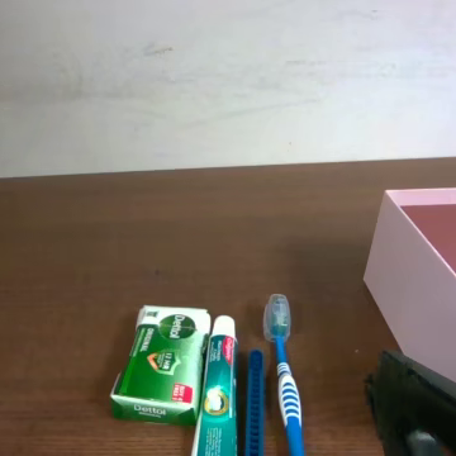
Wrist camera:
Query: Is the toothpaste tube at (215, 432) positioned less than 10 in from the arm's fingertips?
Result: Yep
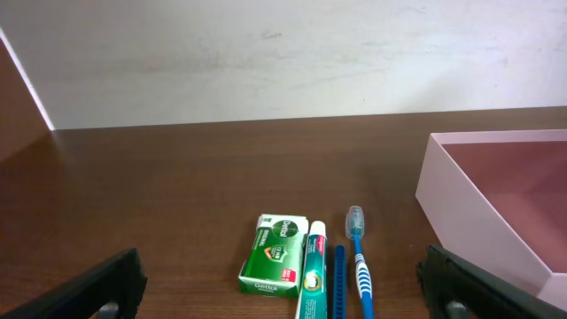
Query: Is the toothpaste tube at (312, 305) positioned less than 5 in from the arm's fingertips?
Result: Nope
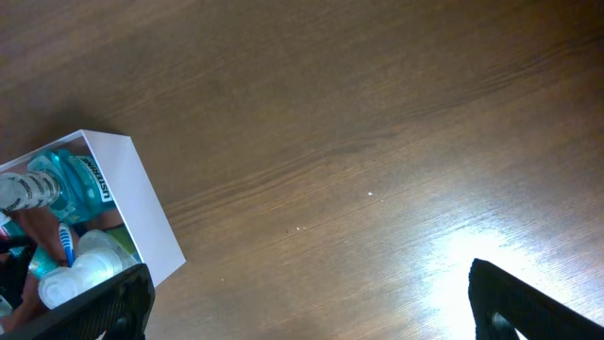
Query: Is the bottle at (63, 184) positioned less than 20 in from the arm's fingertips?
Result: Yep
